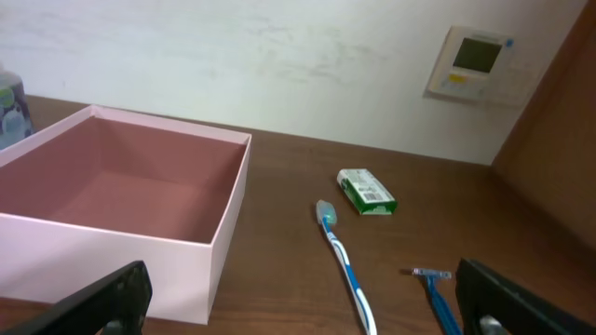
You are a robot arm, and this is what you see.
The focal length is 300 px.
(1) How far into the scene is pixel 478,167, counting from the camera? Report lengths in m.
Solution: Pixel 478,167 has a depth from the camera of 0.689 meters.
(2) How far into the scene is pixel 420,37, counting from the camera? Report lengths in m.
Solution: Pixel 420,37 has a depth from the camera of 0.557 meters.
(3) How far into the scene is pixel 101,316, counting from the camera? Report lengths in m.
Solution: Pixel 101,316 has a depth from the camera of 0.073 meters.
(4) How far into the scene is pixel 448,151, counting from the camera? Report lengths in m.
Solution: Pixel 448,151 has a depth from the camera of 0.686 meters.
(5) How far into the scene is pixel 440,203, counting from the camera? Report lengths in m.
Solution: Pixel 440,203 has a depth from the camera of 0.507 meters.
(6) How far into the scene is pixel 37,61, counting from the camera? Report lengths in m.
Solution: Pixel 37,61 has a depth from the camera of 0.531 meters.
